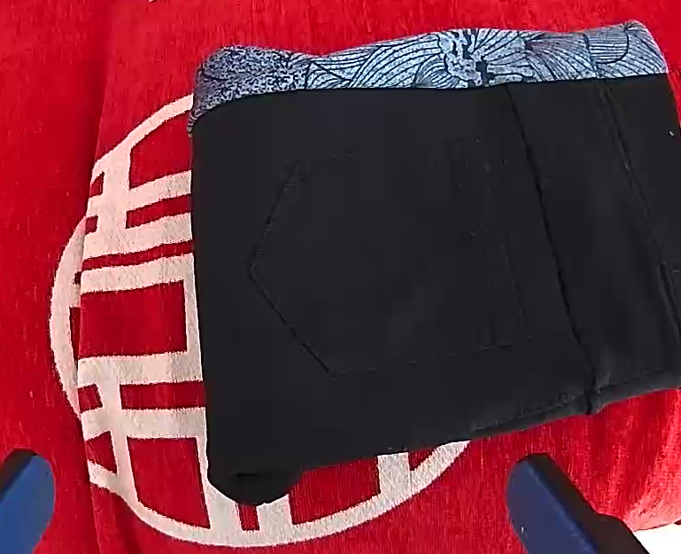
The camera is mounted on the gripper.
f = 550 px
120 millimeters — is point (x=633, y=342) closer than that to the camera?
no
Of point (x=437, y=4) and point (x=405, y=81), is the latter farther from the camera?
no
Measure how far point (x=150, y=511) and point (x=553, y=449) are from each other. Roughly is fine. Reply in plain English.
242 millimeters
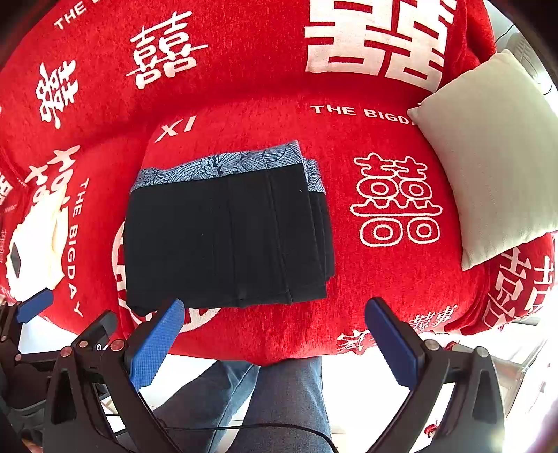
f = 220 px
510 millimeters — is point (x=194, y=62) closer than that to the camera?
yes
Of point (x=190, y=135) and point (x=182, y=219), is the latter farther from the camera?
no
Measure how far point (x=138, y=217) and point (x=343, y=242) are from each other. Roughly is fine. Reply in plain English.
295 millimeters
